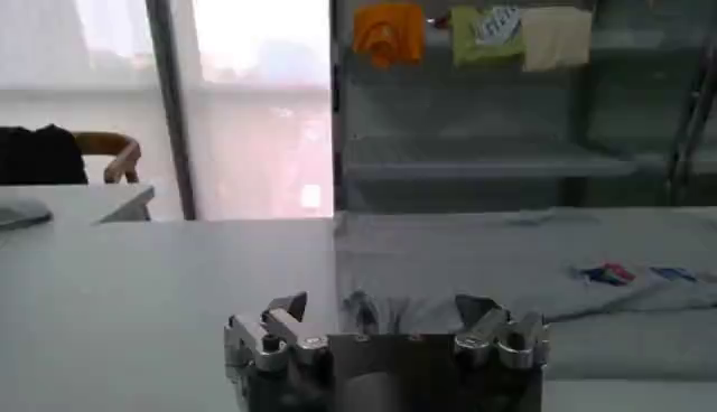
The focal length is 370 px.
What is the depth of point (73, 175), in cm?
137.3
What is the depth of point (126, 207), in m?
0.610
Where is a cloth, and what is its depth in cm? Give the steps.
Position in the image: (389, 35)
Edges: (354, 36), (424, 36)
Apparent size = 424 - 354 = 70 px
Actual size ~ 17.9 cm
Distance from the camera = focal length * actual size / apparent size = 370 * 17.9 / 70 = 94.6 cm
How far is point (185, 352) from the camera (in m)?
0.294
